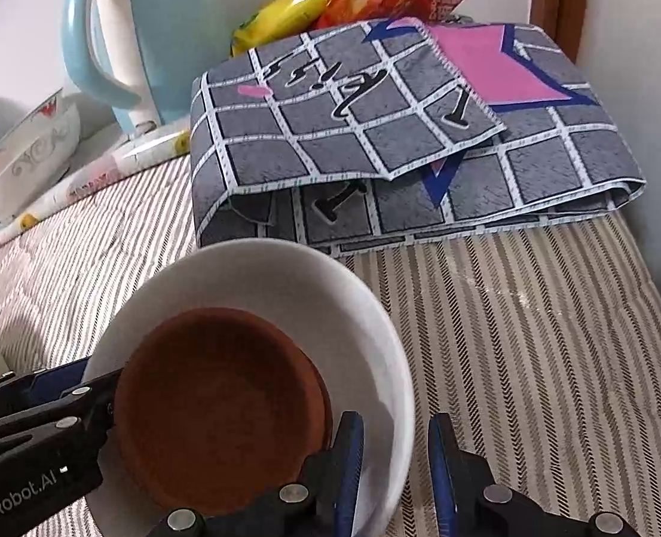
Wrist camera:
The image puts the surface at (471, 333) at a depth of 0.16 metres.
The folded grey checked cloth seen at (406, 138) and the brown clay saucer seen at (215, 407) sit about 0.17 metres from each other.
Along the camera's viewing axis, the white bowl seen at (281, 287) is 0.13 metres out.
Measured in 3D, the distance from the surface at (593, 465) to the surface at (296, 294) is 0.14 metres.
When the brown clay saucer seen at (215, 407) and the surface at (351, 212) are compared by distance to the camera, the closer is the brown clay saucer seen at (215, 407).
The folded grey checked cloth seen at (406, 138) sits 0.20 metres from the camera.
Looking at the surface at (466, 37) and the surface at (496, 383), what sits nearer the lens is the surface at (496, 383).
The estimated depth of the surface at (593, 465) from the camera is 0.11 metres.
